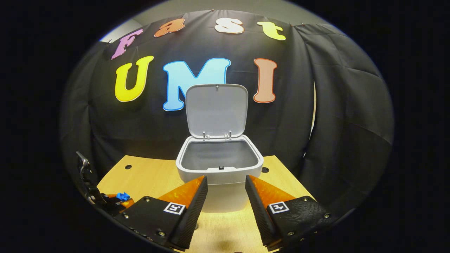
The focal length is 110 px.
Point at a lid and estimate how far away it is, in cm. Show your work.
Pixel: (216, 101)
Edges: (186, 111), (246, 111)
Apparent size = 246 - 186 = 60 px
Actual size ≈ 18.5 cm
Distance from the camera = focal length × actual size / apparent size = 110 × 18.5 / 60 = 33.9 cm
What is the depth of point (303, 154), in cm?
64.6
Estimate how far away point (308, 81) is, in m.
0.495
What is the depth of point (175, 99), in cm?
49.0
